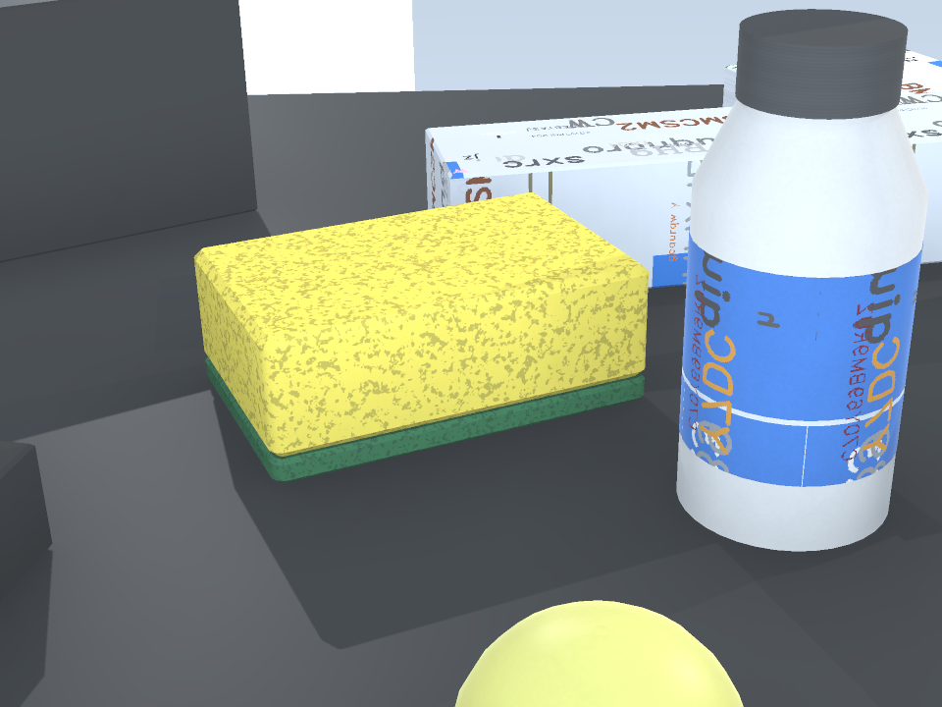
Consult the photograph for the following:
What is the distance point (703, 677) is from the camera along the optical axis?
7.40 inches

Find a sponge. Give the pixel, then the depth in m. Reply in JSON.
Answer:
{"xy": [418, 331], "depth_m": 0.306}

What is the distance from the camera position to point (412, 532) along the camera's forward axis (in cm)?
29.0

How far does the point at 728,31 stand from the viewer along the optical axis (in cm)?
394.0

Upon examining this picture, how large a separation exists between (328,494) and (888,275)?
12.5 centimetres

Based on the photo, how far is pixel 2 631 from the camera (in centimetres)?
26.2

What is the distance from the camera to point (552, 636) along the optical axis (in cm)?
19.0

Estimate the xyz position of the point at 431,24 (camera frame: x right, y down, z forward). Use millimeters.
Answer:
(-116, -957, 4100)

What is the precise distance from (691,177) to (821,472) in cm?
13.6

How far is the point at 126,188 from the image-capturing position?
1.442 feet

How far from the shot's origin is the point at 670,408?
13.23 inches

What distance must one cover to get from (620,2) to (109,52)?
4.05 metres

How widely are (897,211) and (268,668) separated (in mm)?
139

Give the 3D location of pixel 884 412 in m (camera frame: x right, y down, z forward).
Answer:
(0.080, 0.012, 0.273)

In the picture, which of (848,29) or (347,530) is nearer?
(848,29)

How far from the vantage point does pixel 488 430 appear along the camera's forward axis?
1.064ft

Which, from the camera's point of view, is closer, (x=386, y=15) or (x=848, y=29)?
(x=848, y=29)

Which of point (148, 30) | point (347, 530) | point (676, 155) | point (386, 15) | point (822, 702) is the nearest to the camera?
point (822, 702)
